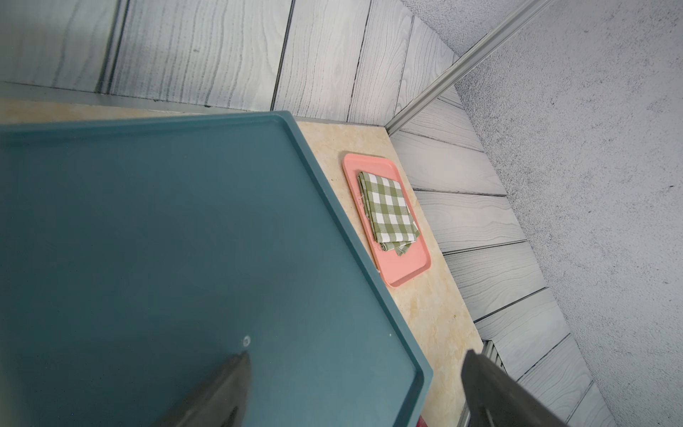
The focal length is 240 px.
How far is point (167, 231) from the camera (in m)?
0.099
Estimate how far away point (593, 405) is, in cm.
63.8
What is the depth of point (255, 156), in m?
0.137
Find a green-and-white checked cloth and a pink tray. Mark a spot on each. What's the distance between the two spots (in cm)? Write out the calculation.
Green-and-white checked cloth: pixel (392, 223), depth ≈ 57.5 cm
Pink tray: pixel (399, 269), depth ≈ 55.6 cm
Offset across the image ≈ 10.0 cm
Depth offset = 57.5 - 55.6 = 1.9 cm
Total distance = sqrt(offset across the image^2 + depth offset^2) = sqrt(10.0^2 + 1.9^2) = 10.2 cm
